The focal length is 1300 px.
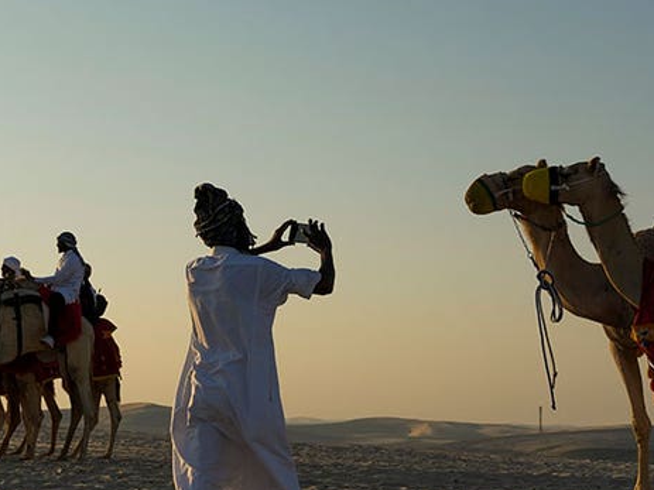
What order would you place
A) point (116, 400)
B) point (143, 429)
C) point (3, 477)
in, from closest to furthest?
point (3, 477) → point (116, 400) → point (143, 429)

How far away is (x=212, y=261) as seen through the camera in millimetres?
6404

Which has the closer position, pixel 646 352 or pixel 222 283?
pixel 222 283

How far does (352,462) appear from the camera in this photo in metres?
21.6

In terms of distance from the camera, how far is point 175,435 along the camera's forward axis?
642cm

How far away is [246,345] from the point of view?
6308 mm

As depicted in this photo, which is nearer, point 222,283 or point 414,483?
point 222,283

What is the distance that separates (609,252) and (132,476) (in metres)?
6.94

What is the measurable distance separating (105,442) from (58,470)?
38.1 ft

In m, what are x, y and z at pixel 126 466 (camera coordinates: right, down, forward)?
(-2.60, 2.88, 16.78)

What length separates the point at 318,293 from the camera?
6415 mm

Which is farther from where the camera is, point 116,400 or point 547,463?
point 547,463

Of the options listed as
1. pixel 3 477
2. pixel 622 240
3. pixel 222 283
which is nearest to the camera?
pixel 222 283

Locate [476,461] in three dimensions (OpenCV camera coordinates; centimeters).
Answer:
(289, 419, 2533)

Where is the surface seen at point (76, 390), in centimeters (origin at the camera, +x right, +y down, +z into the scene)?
(-346, 202, 1791)

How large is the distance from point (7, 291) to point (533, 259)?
30.2 feet

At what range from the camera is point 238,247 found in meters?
6.53

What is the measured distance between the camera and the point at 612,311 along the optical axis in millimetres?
10641

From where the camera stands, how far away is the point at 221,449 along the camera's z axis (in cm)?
634

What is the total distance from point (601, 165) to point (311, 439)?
45.1 meters

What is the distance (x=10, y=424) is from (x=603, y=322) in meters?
10.7

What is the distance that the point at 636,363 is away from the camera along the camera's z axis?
37.8ft

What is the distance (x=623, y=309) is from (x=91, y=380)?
31.7ft
